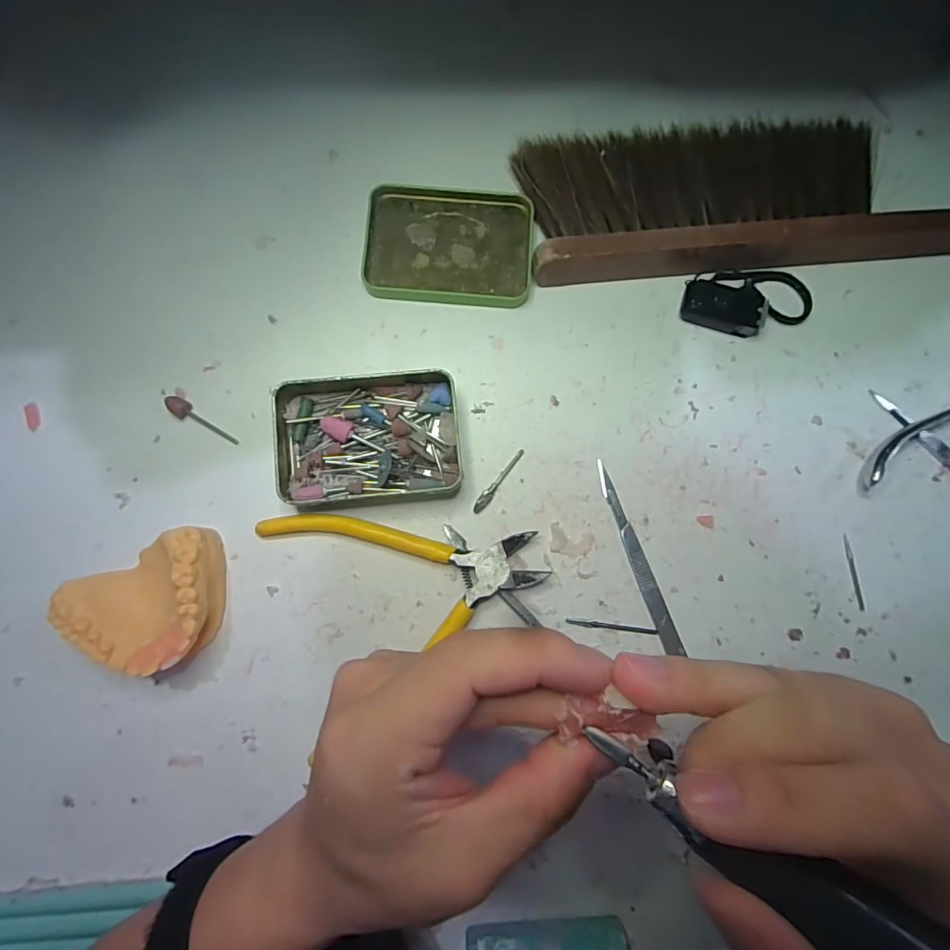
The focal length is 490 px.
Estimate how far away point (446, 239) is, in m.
0.29
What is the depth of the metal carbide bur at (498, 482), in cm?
27.2
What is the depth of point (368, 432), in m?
0.25
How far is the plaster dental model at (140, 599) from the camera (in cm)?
24.2
